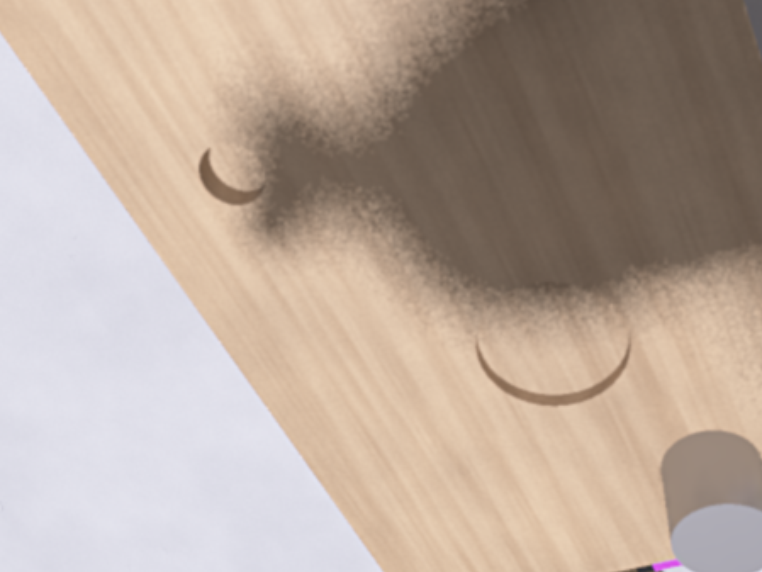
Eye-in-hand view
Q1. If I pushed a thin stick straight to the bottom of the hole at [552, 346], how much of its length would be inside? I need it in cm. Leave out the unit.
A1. 0.4

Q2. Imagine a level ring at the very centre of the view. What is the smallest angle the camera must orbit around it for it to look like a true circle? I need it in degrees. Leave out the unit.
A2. 34

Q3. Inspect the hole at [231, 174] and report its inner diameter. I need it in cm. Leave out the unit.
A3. 1.5

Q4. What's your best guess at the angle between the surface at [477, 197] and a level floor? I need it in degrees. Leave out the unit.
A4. 0

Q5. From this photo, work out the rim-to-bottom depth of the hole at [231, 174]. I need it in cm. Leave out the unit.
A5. 0.7

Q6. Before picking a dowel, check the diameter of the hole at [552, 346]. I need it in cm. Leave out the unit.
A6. 3.5

